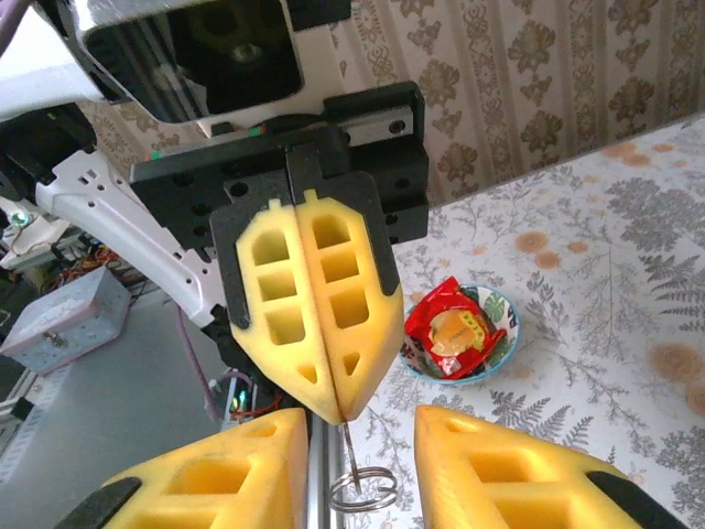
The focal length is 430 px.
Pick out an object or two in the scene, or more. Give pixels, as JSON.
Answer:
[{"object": "key", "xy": [348, 451]}]

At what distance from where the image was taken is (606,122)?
0.70 m

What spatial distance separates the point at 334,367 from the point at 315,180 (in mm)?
56

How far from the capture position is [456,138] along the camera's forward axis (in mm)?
697

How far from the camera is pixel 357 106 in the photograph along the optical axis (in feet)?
0.49

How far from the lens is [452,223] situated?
25.21 inches

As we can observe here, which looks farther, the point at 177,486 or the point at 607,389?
the point at 607,389

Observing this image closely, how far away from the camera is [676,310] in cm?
41.4

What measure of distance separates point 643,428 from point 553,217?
0.30 meters

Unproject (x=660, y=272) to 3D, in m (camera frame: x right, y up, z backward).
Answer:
(0.324, -0.009, -0.452)

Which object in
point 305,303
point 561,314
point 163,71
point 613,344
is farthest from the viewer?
point 561,314

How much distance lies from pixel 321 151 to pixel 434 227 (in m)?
0.53

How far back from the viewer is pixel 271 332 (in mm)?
124

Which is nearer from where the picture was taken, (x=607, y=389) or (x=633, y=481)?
(x=633, y=481)

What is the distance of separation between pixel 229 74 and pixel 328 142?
4.0 centimetres

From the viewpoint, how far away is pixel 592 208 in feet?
1.83

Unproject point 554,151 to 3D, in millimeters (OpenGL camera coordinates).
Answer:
(337, 191, -724)

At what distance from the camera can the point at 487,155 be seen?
72.1cm
